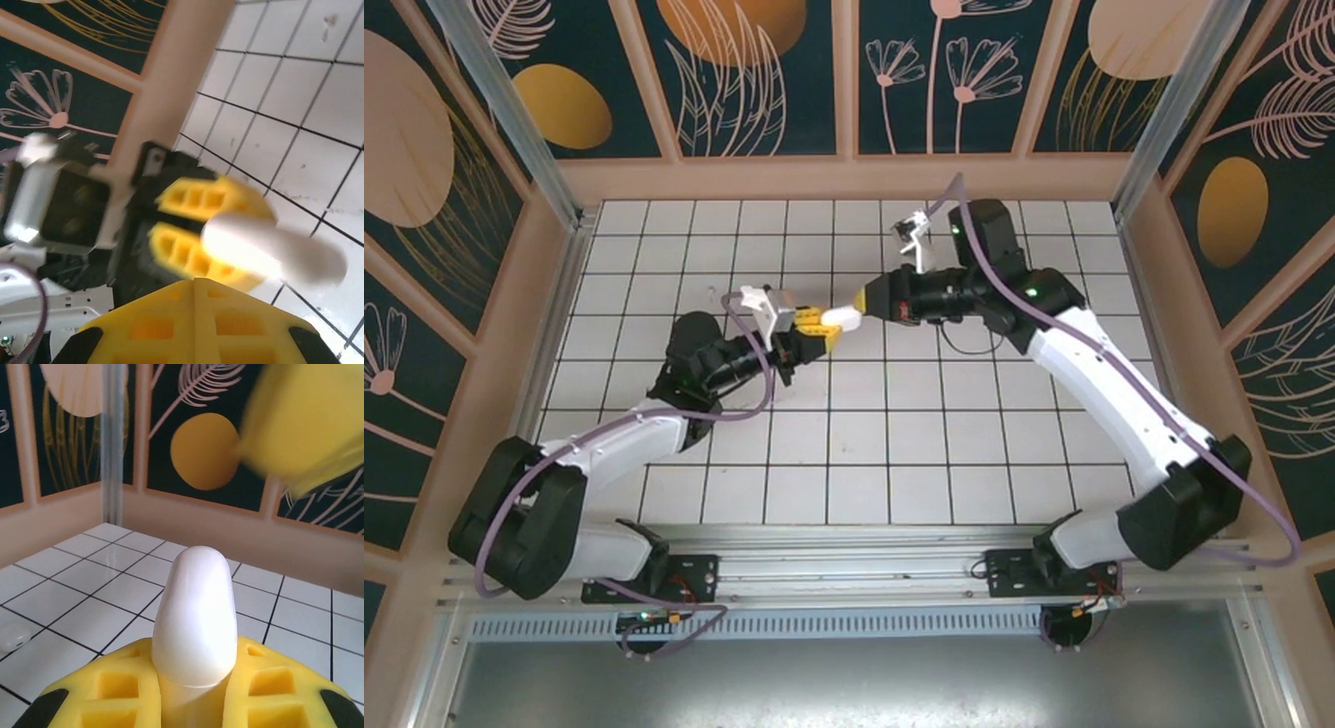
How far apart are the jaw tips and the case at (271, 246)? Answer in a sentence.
I estimate 3.9 cm.

